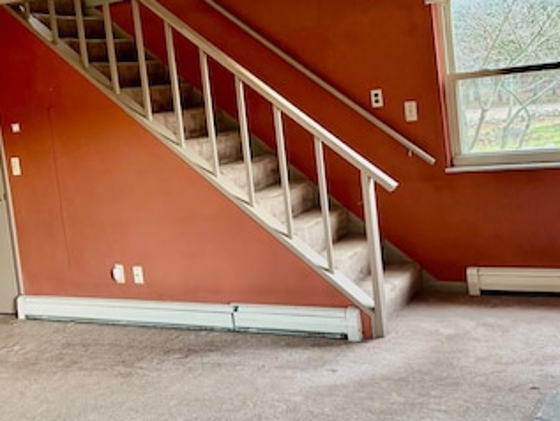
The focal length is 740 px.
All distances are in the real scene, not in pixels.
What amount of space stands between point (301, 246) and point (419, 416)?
1360 millimetres

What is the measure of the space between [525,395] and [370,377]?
68 centimetres

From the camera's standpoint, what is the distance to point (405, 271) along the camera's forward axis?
4.82 meters

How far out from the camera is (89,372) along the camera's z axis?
13.4 ft

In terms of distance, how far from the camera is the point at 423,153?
4.74 metres

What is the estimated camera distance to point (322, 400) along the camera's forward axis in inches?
136

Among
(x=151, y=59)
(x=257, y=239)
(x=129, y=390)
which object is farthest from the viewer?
(x=151, y=59)

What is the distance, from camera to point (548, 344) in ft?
12.8

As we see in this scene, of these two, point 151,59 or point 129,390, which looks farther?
point 151,59

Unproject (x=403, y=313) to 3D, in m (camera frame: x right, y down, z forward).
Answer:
(0.71, 0.60, 4.53)

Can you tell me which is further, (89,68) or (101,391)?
(89,68)

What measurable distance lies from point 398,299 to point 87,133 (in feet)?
7.44

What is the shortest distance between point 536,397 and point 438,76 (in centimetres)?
205

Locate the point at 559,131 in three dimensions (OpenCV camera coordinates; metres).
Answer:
(1.61, -0.47, 4.53)

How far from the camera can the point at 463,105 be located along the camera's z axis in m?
4.70

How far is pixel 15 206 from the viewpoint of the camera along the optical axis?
528 centimetres

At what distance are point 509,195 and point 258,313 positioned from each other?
1.66 meters

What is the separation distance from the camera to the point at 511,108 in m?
4.61

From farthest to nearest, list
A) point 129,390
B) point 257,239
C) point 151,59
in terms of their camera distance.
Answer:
point 151,59 > point 257,239 > point 129,390

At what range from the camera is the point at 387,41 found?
4715mm

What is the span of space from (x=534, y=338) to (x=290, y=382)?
1.28 metres

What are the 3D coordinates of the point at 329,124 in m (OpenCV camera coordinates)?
(0.32, -0.57, 4.95)
